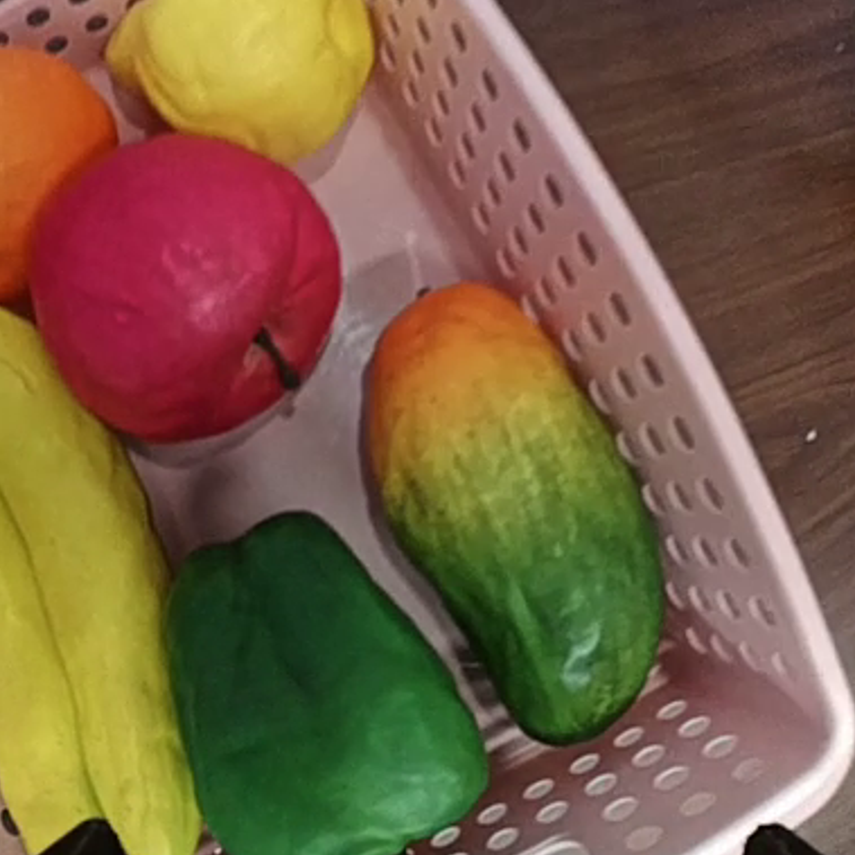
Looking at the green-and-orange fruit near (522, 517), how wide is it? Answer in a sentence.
A grasp on the green-and-orange fruit near (522, 517) requires a jaw opening of about 2.2 inches.
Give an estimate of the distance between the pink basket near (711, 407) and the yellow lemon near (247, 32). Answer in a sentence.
The actual distance between the pink basket near (711, 407) and the yellow lemon near (247, 32) is close to 5.5 inches.
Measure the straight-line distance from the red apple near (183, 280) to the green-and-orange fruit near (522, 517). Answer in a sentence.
The distance of the red apple near (183, 280) from the green-and-orange fruit near (522, 517) is about 3.5 inches.
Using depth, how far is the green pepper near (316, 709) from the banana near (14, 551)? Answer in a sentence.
The real-world distance between the green pepper near (316, 709) and the banana near (14, 551) is approximately 3.9 inches.
